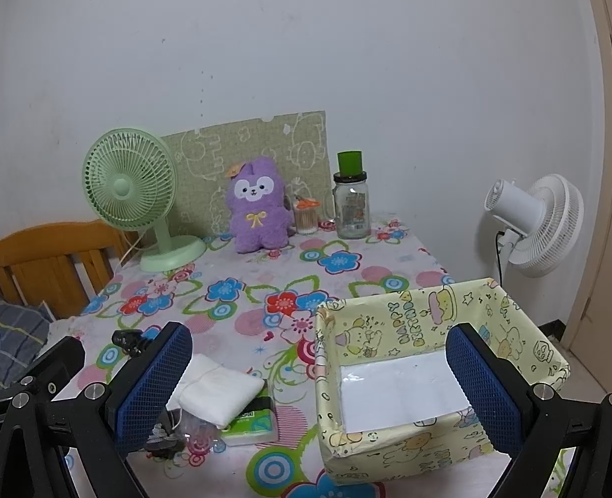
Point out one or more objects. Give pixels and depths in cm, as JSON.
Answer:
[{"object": "yellow cartoon-print box", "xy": [426, 375], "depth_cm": 29.5}, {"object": "green tissue pack", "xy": [252, 422], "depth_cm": 25.7}, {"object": "white floor fan", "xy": [535, 225], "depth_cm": 61.5}]

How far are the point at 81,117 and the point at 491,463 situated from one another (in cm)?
108.1

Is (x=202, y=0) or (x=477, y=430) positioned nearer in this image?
(x=477, y=430)

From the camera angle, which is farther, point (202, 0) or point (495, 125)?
point (495, 125)

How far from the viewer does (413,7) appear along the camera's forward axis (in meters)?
0.571

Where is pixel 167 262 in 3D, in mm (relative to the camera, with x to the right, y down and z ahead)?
(-313, 32, 643)

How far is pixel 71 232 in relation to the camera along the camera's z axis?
736 mm

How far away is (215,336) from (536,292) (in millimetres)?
1163

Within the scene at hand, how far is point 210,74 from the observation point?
637 mm

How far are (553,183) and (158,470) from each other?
0.955 m

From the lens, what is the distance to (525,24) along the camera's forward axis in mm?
557

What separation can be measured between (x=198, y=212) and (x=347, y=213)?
0.397 metres

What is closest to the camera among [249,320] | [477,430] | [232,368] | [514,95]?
[477,430]

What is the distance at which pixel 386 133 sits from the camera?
0.714 meters

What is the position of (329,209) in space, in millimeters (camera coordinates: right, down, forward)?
(60, -103, 791)

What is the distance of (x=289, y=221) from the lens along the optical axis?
0.691m

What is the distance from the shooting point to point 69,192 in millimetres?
720

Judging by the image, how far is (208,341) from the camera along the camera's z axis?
40.9cm
